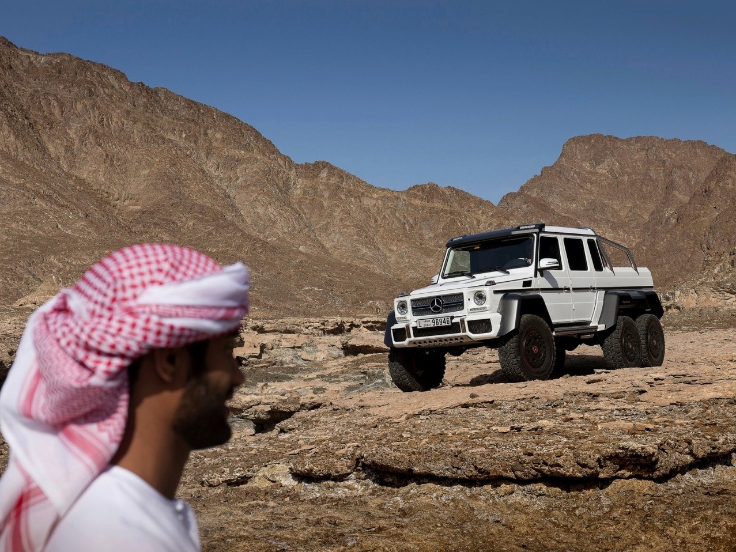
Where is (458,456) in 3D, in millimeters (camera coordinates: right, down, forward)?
(685, 1369, 5799)

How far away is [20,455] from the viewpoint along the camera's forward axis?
53.6 inches

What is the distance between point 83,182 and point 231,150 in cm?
1679

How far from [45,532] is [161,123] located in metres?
77.4

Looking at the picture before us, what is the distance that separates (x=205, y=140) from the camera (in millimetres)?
75883

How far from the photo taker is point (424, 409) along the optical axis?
7.67m

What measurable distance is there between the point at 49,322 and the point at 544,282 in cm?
850

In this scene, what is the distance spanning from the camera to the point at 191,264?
1.48 metres

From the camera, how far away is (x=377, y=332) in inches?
811

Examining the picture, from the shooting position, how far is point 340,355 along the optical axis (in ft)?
58.3

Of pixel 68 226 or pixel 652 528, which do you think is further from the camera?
pixel 68 226

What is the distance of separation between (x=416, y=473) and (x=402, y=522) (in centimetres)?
83

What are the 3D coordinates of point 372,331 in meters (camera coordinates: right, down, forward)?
(0.14, 1.69, 23.22)

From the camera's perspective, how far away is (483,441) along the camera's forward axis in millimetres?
5999

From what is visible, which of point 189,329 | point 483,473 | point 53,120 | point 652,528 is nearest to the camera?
point 189,329

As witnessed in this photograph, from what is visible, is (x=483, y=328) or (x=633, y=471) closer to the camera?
(x=633, y=471)

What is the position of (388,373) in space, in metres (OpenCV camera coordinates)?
(0.32, 1.51, 11.87)

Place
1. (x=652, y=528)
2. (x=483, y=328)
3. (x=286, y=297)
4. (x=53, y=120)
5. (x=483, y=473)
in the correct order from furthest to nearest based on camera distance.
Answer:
(x=53, y=120) → (x=286, y=297) → (x=483, y=328) → (x=483, y=473) → (x=652, y=528)

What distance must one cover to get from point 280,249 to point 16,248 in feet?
66.1

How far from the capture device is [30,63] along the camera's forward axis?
2830 inches

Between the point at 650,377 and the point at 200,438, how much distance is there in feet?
23.5

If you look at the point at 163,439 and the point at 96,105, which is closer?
the point at 163,439

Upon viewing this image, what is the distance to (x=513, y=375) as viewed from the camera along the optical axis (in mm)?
8756
